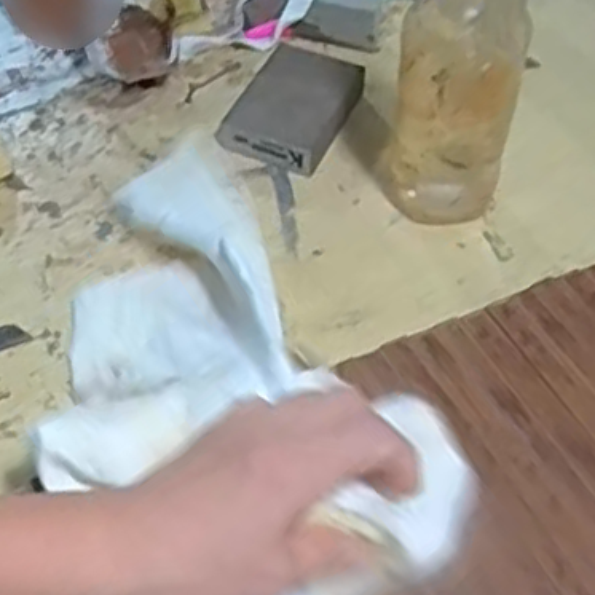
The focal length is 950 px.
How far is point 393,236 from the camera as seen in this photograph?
24.87 inches

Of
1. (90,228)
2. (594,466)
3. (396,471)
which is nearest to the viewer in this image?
(396,471)

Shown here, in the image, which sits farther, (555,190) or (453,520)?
(555,190)

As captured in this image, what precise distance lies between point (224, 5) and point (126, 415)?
0.472m

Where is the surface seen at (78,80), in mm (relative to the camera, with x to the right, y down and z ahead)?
(-169, -168, 735)

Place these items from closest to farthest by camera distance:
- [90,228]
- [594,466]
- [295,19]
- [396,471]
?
[396,471], [594,466], [90,228], [295,19]

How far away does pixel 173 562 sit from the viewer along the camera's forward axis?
34.9 centimetres

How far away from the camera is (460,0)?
52.1cm

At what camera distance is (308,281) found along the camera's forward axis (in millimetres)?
606

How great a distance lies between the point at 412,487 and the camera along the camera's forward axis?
0.411 metres

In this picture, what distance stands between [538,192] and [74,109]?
33.9 cm

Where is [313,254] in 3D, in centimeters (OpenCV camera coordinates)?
(1.0, -2.8, 62.1)

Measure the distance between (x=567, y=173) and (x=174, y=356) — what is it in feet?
1.017

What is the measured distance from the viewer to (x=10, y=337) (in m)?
0.570

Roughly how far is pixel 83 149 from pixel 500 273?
0.302 meters

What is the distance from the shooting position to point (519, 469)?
1.491ft

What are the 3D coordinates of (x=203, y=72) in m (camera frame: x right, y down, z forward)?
(-0.072, -0.172, 0.728)

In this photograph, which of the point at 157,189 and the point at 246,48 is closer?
the point at 157,189

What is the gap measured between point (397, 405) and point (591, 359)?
11.2cm

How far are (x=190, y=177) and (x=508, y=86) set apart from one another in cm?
21.9

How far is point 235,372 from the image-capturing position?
49.2 centimetres

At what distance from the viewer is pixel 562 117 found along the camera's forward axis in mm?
704

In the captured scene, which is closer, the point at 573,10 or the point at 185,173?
the point at 185,173
